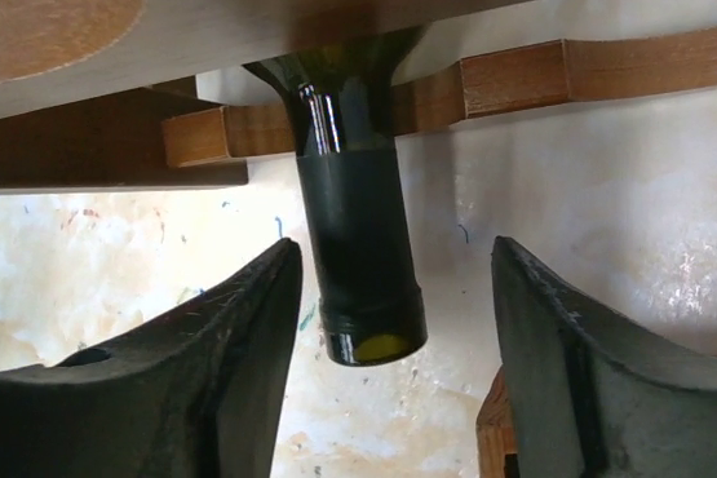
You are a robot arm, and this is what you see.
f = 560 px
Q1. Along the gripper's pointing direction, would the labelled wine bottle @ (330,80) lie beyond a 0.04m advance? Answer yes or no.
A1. no

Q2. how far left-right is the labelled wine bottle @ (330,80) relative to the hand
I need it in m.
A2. left: 0.017

